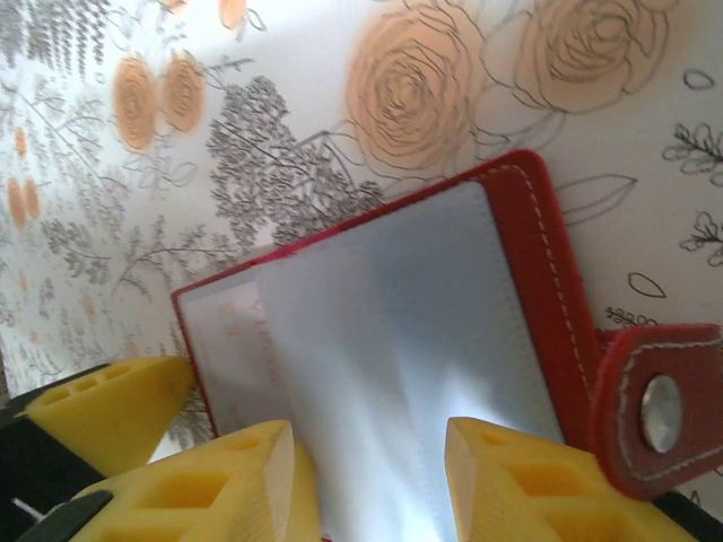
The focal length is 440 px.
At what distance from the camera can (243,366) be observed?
0.542 feet

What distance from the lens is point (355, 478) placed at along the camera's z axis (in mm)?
136

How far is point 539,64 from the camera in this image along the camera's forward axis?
90 millimetres

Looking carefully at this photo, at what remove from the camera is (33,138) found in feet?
0.94

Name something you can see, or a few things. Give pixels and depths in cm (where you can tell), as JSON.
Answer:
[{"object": "card holder", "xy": [549, 260], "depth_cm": 9.3}, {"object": "clear inner sleeve", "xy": [394, 339]}]

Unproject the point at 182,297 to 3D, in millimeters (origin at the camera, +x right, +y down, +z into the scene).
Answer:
(-79, 12, 191)

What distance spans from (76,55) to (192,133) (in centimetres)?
11.4

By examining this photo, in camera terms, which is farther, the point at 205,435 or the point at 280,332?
the point at 205,435

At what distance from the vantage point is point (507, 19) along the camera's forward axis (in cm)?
9.2

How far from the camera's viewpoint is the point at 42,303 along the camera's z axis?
0.34 meters

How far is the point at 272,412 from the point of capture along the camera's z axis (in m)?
0.16

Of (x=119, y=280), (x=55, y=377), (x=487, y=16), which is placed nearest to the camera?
(x=487, y=16)

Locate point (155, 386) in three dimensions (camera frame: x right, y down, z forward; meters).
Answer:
(-0.093, 0.052, 0.195)

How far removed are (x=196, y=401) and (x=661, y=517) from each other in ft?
0.63

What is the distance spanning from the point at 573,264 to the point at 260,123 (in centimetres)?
10.7

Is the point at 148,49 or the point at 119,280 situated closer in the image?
the point at 148,49

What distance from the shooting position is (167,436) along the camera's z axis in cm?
23.2

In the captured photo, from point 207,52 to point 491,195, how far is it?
0.396 feet
